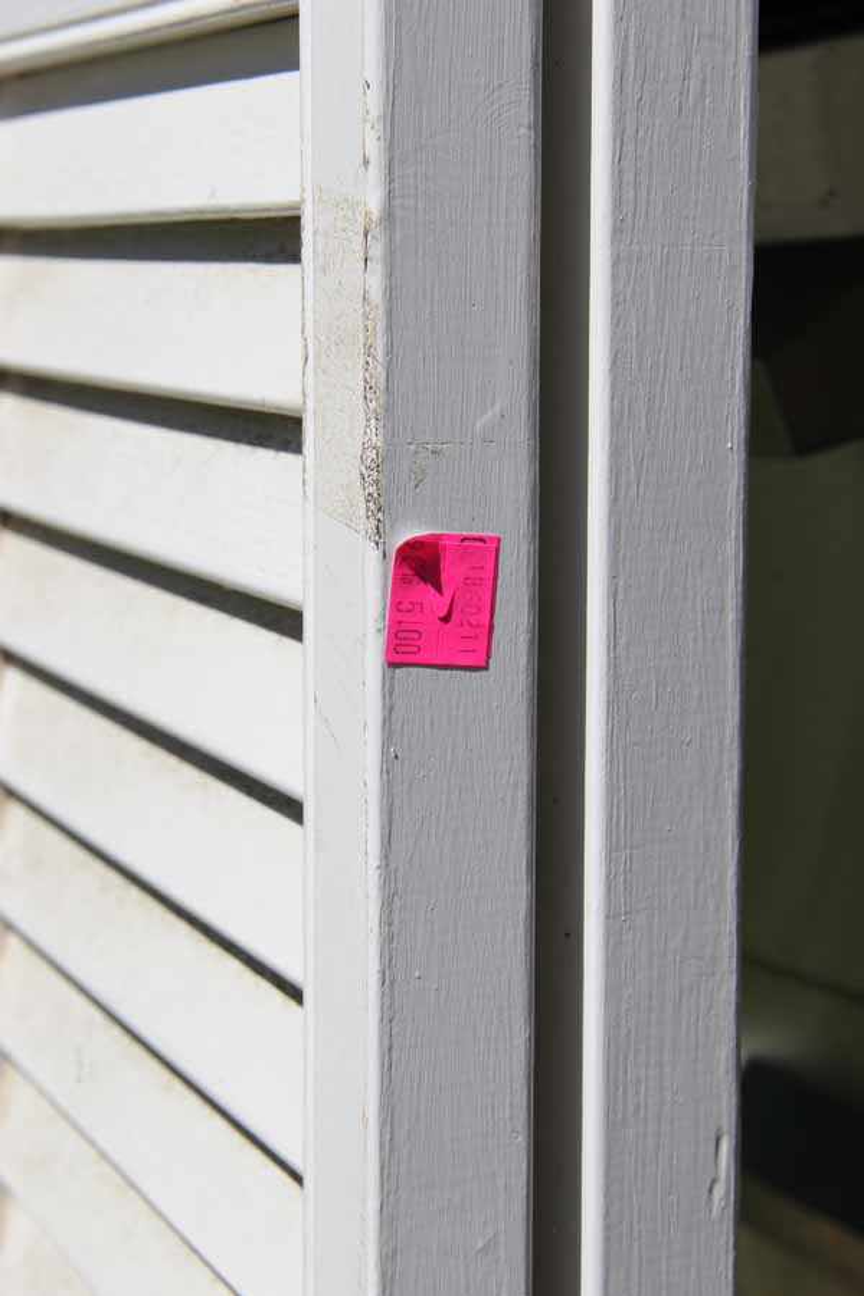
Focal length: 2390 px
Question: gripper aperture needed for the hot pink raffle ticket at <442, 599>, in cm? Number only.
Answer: 2.1

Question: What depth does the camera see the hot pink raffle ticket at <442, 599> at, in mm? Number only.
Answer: 472

